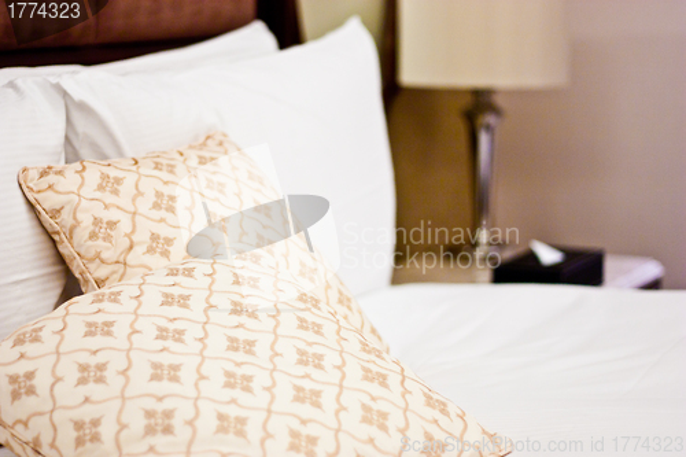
Question: Is the nightstand in excess of 0.86 m from the lens? Answer yes or no.
Answer: Yes.

Question: Using depth, how far is the lamp base located at (482, 159) from the patterned beige pillow located at (170, 217) (metres)? Number only.
Answer: 0.93

Question: How far back from the lens is the lamp base (metres)? Number only.
Answer: 1.91

Question: Answer this for the image: the patterned beige pillow located at (170, 217) closer to the camera than the white pillow located at (275, 114)? Answer yes or no.
Answer: Yes.

Question: Depth check: which is nearer the camera, the surface at (612, 206) or the surface at (511, 37)?
Answer: surface at (511, 37)

Question: For this image, determine the depth of the surface at (61, 8). (in metres) Number only.
Answer: 1.32

